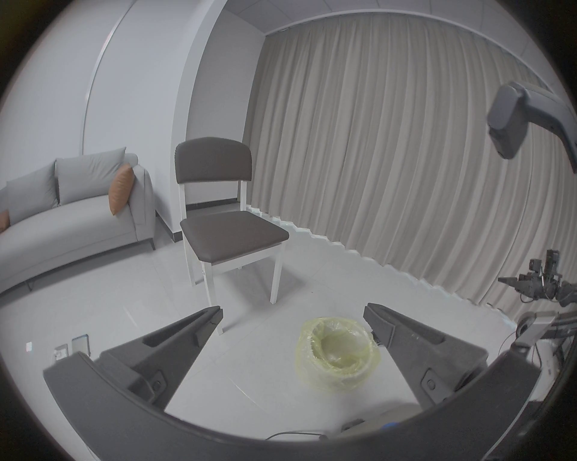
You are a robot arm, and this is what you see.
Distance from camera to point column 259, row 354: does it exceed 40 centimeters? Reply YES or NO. YES.
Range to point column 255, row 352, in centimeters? 55.7 centimeters.
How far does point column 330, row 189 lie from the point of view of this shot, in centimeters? 156.9 centimeters.
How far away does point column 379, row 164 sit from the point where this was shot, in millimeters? 1239 millimeters.
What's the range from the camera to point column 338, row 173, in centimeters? 150.2 centimeters.
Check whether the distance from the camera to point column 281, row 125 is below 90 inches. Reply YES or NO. YES.
